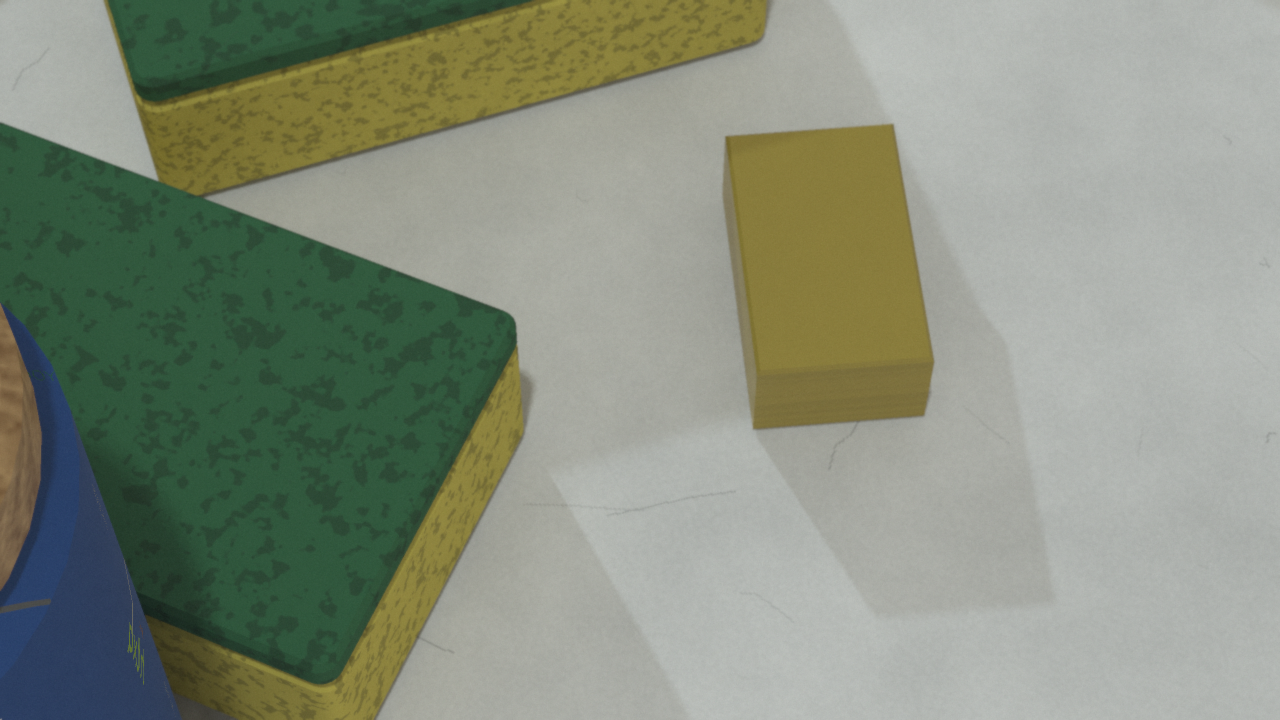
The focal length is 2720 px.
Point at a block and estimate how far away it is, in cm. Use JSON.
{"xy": [825, 277], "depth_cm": 45.1}
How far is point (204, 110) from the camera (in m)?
0.461
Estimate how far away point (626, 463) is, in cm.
45.5
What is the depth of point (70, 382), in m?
0.422
